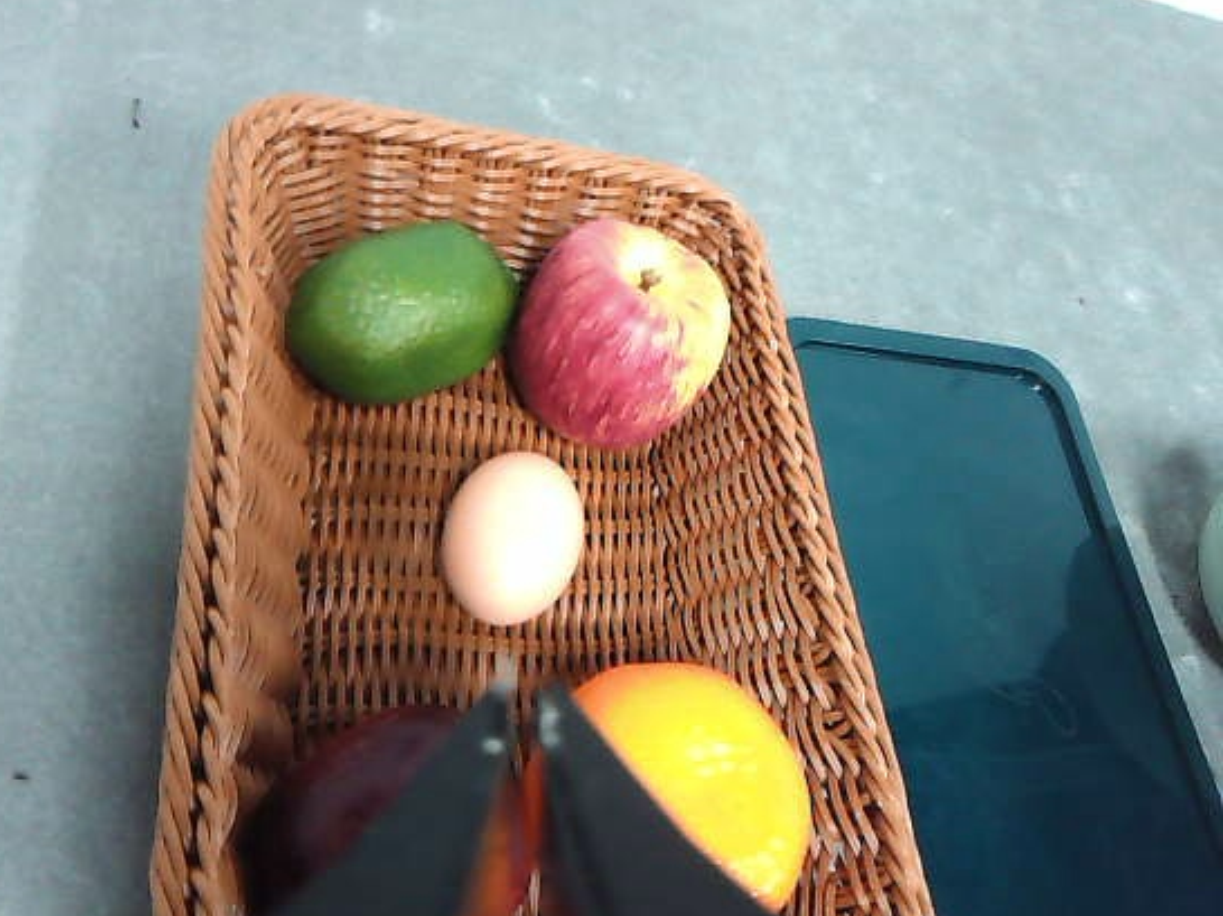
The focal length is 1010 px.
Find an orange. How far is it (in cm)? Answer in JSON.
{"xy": [688, 731], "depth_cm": 27.0}
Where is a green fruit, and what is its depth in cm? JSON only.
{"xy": [399, 316], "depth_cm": 31.6}
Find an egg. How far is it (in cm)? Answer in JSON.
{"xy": [514, 536], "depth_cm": 30.9}
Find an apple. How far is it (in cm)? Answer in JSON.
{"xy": [623, 330], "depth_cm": 32.1}
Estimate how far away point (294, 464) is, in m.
0.33
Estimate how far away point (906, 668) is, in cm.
38.8
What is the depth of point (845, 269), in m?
0.49
